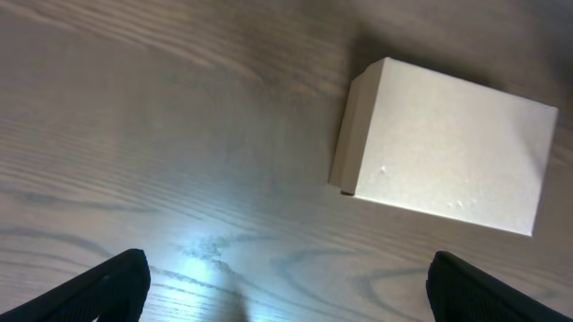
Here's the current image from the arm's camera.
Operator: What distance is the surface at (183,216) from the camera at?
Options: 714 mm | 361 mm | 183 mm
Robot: 361 mm
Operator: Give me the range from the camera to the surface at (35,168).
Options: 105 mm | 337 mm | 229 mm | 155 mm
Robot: 337 mm
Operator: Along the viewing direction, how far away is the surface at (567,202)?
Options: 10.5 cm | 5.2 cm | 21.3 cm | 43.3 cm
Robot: 43.3 cm
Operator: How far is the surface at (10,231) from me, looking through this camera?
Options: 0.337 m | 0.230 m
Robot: 0.337 m
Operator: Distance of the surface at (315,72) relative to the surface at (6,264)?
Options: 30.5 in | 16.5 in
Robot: 16.5 in
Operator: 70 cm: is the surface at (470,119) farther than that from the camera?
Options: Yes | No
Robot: No
